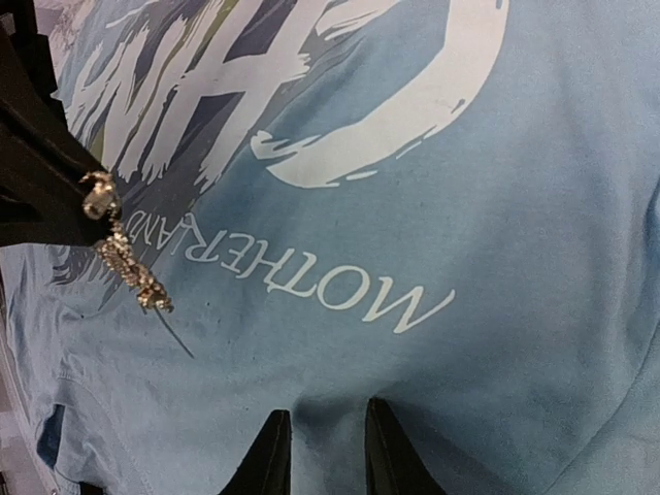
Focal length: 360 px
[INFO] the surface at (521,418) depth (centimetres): 7.2
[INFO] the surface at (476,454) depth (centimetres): 7.6
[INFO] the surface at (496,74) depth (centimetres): 8.6
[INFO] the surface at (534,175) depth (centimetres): 7.9
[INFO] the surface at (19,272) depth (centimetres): 27.5
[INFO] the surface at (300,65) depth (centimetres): 12.1
